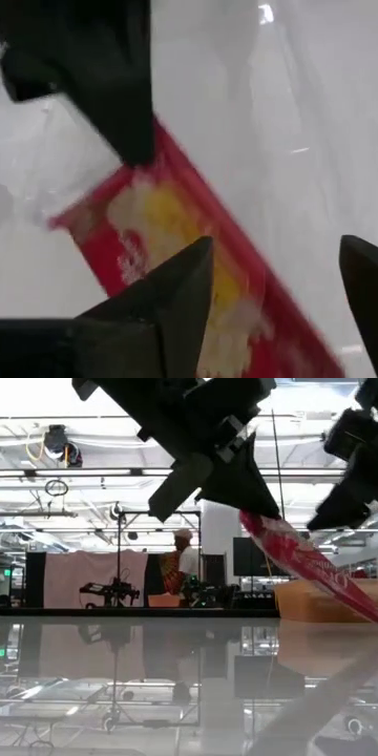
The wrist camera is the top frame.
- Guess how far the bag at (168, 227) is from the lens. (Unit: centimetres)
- About 16.3 cm from the camera.
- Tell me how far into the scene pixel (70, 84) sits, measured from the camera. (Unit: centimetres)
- It's about 16.2 cm away.
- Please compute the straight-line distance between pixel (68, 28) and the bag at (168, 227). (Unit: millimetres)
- Straight line: 93 mm.
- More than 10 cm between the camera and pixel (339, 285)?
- Yes.
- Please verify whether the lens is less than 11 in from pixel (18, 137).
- No.
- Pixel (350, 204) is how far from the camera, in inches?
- Close to 9.1 in.
